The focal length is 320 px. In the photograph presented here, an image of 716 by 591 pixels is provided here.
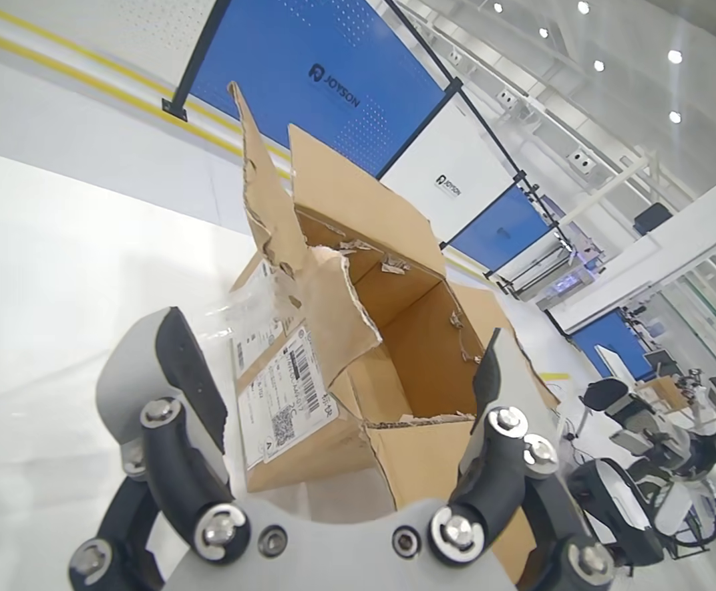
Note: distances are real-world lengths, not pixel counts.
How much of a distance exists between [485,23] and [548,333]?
578.6 cm

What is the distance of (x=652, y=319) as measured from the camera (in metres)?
5.39

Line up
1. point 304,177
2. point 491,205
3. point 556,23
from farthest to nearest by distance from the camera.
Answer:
point 556,23 → point 491,205 → point 304,177

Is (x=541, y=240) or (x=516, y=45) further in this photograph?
(x=516, y=45)

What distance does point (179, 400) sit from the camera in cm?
7.9

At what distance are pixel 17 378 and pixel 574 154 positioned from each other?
24.377 ft

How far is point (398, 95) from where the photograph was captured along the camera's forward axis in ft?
7.21

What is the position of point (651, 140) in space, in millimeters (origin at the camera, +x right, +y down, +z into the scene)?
(5070, -2701, 5521)

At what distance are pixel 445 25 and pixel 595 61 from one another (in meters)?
2.73

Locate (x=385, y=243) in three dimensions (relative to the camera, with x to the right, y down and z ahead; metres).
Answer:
(0.035, -0.067, 0.422)

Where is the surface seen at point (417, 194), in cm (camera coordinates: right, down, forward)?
(53.1, -91.0, 297.1)

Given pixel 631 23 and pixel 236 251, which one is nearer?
pixel 236 251

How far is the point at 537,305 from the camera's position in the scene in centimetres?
546.0

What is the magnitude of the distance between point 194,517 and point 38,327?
29.6cm

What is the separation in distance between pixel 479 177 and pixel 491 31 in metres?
5.16

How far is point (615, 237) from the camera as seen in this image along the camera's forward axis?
215.56 inches

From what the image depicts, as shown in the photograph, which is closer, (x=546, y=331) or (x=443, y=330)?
(x=443, y=330)

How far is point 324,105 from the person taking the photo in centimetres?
207.4

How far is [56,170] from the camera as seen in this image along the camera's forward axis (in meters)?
1.03

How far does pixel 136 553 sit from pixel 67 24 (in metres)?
2.25

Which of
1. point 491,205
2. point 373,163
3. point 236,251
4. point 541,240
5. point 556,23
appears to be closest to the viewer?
point 236,251

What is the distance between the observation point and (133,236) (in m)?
0.36

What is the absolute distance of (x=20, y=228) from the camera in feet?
0.91
